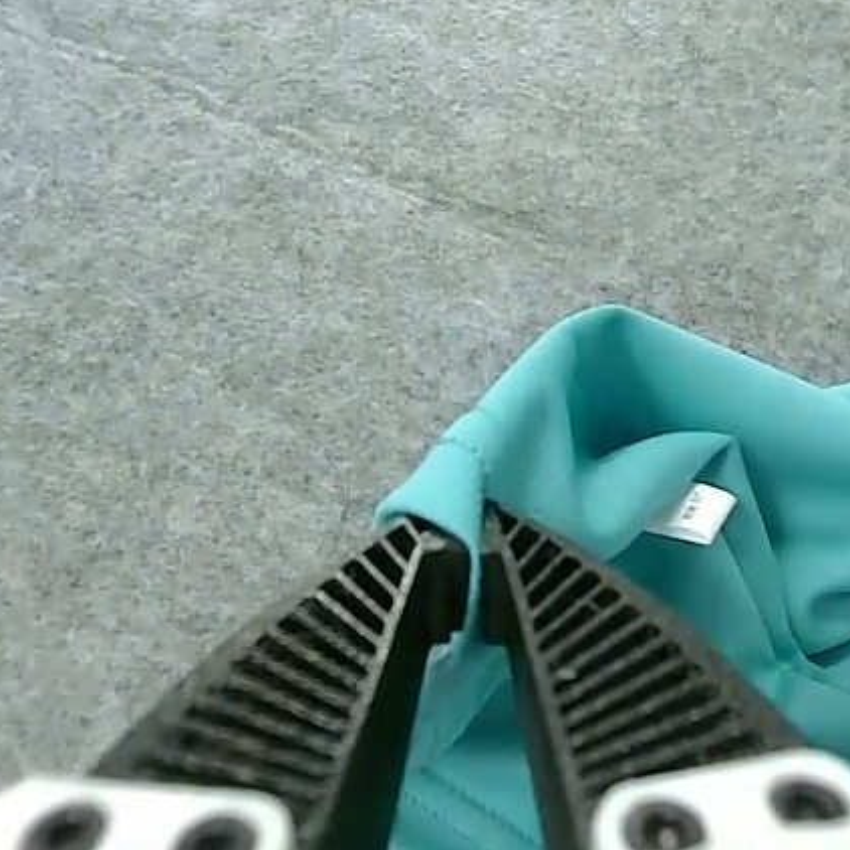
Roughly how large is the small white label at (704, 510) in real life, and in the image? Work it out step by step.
Actual span ~ 1.4 cm
Edge pixels: (674, 539), (727, 491)
Apparent span = sqrt((727 - 674)**2 + (539 - 491)**2) = 72 px
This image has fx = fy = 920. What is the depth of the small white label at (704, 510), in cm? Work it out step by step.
Distance = focal length * actual span / apparent span = 920 * 1.4 / 72 = 17.9 cm
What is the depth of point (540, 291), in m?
0.25
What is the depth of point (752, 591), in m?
0.18
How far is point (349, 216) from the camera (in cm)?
26.6
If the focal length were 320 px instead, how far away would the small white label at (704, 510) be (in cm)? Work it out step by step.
Distance = focal length * actual span / apparent span = 320 * 1.4 / 72 = 6.2 cm
